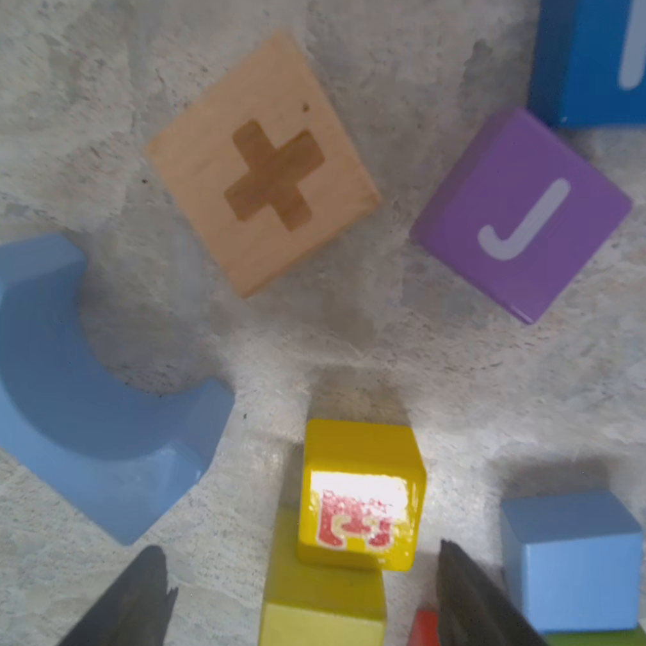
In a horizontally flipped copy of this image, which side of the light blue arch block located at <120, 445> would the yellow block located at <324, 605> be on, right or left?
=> Left
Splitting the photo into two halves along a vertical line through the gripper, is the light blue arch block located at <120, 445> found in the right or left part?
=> Left
